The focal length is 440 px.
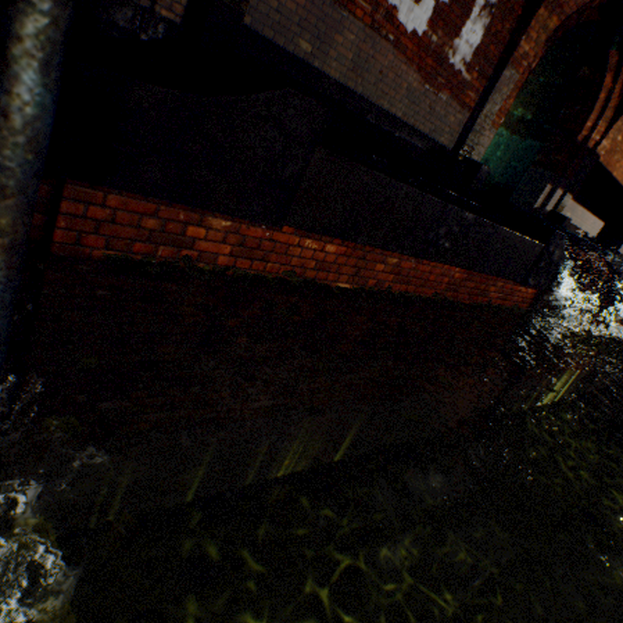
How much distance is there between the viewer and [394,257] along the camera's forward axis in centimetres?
495

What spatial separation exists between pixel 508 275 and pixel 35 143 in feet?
22.8

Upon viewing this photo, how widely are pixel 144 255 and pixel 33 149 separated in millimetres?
2617

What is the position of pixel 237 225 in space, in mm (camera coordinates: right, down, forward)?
(-579, -682, 3551)

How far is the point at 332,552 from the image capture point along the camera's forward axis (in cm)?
617

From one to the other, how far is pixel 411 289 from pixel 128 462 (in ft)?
12.1

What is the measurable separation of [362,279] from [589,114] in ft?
29.2

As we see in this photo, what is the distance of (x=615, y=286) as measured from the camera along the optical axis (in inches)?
414

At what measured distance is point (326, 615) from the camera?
18.3 feet

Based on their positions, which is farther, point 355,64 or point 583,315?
point 583,315

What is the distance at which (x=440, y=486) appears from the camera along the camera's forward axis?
844 cm

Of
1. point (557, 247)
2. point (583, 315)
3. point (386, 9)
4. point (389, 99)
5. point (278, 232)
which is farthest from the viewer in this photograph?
point (583, 315)

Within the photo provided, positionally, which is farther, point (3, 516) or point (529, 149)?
point (529, 149)

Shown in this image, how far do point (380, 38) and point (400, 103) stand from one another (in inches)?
40.4

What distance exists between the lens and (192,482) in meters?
5.15

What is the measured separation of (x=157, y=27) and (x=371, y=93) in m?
3.10

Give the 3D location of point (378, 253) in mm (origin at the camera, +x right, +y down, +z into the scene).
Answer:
(723, -623, 4745)

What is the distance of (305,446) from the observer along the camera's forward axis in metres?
6.22

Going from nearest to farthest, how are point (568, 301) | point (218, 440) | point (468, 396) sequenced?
1. point (218, 440)
2. point (468, 396)
3. point (568, 301)

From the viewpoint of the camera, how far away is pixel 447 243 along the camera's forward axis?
5.28 m

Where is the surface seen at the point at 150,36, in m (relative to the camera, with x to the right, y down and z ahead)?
(-1.53, -2.62, 4.27)

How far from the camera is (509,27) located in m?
7.07
